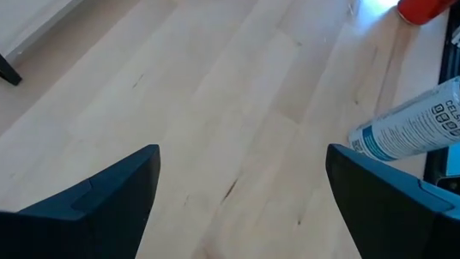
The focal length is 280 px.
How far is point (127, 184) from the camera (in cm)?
7.6
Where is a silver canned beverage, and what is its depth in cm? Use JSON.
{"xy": [439, 118], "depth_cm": 25.5}
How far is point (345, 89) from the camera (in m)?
0.411
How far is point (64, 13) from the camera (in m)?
0.321
